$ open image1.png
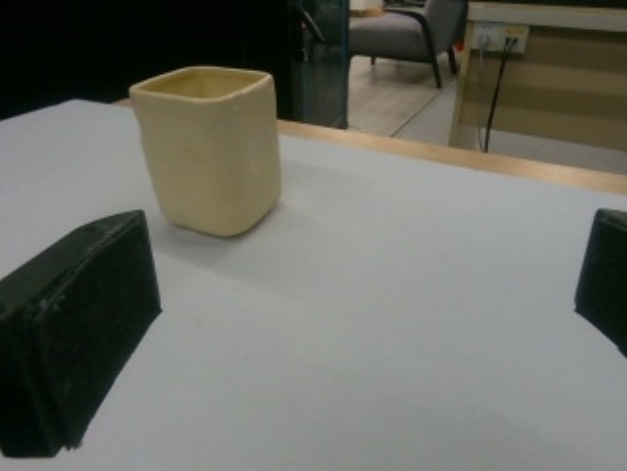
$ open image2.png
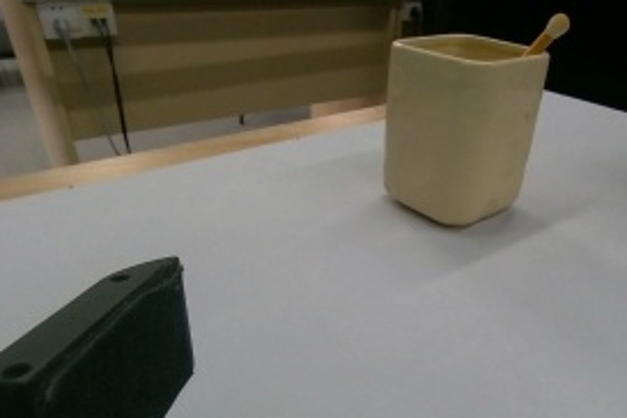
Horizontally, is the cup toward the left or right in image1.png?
left
